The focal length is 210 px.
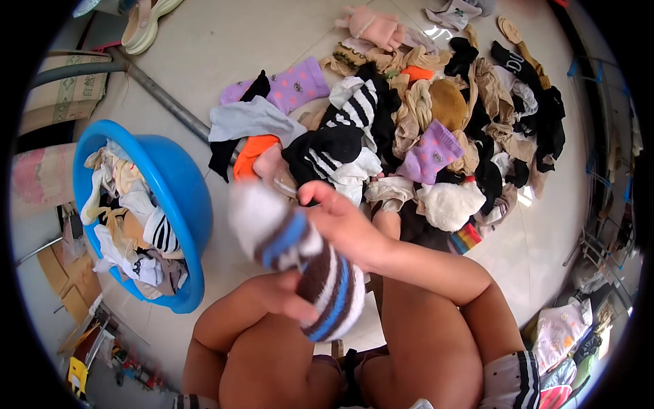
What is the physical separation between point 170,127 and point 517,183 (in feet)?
3.096

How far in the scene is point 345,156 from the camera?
13.59 inches

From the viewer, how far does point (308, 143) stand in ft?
0.992

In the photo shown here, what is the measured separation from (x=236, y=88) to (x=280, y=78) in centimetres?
9.7

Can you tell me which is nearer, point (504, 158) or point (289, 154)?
point (289, 154)

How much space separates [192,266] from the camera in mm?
303

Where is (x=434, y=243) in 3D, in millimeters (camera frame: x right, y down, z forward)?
(266, 101, 475)

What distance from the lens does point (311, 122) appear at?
371 mm

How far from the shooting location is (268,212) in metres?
0.153

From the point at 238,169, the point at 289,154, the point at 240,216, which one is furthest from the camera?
the point at 238,169

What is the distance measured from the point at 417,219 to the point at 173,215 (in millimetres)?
474

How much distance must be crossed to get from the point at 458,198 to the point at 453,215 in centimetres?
3.5

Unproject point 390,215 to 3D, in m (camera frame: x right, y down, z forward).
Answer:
(0.133, 0.026, 0.439)

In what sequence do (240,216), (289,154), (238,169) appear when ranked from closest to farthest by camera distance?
1. (240,216)
2. (289,154)
3. (238,169)

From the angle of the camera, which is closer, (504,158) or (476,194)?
(476,194)

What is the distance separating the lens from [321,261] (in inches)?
7.23

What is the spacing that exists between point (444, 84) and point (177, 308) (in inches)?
31.16

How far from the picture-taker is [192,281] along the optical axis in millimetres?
317

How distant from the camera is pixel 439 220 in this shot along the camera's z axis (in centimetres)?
39.0

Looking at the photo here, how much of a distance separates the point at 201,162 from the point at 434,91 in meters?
0.550

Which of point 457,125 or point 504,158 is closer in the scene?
point 457,125

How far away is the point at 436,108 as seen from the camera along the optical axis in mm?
345

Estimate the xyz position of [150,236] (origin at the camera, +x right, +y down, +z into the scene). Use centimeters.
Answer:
(-30.5, 5.8, 25.6)
